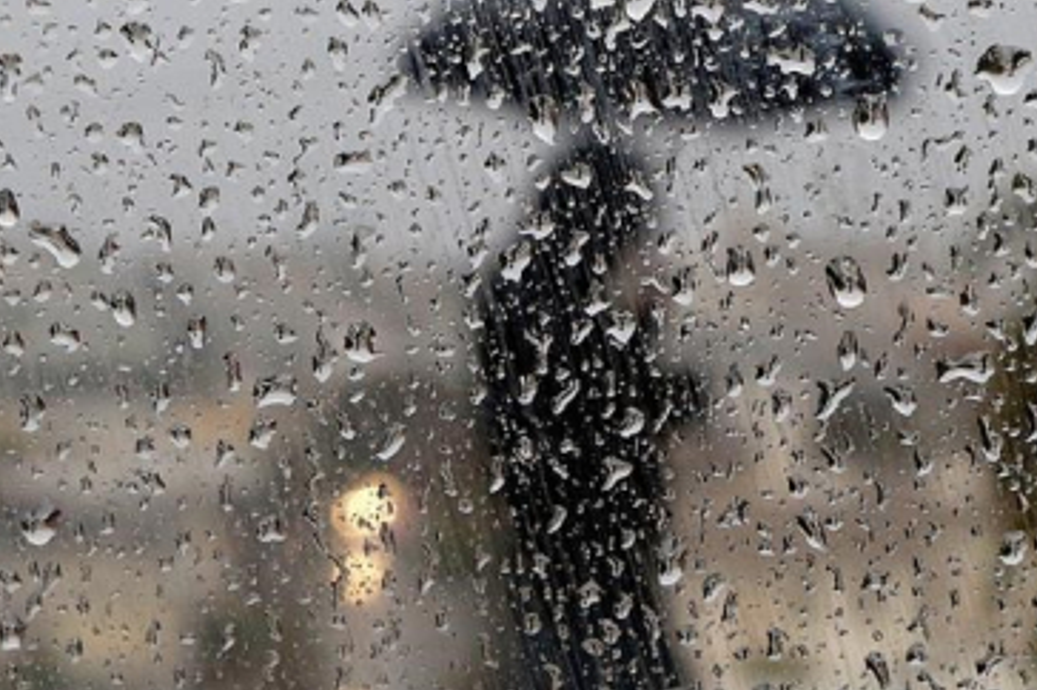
Input: How far is the person holding umbrella at (602, 417) away from the umbrella canopy at (653, 35)?
(1) 126 cm
(2) 223 cm
(3) 71 cm
Output: (3)
Input: Please report the distance between the lens and the person holding umbrella at (602, 417).
(1) 1046 cm
(2) 327 cm
(3) 585 cm
Output: (2)
